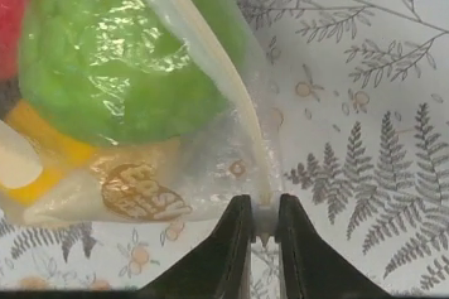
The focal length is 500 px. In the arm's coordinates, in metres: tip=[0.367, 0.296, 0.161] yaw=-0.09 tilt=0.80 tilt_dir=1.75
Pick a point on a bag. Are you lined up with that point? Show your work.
Bag: at (76, 30)
Going straight down, the gripper lands at: (338, 152)
Error right in the image ≈ -0.057 m
Error up in the image ≈ 0.054 m
Image right, in the arm's axes = (cos(yaw), sin(yaw)) = (cos(-0.09), sin(-0.09)) = (0.996, -0.090)
Image up, in the arm's axes = (-sin(yaw), cos(yaw)) = (0.090, 0.996)
Move = error right × image right + error up × image up = -0.057 × (0.996, -0.090) + 0.054 × (0.090, 0.996) = (-0.052, 0.059) m
Target = tip + move = (0.367, 0.296) + (-0.052, 0.059) = (0.315, 0.355) m
Distance to move = √((-0.052)² + 0.059²) = 0.079 m
Lined up (within 0.02 m)? 0.079 ≥ 0.02, so no
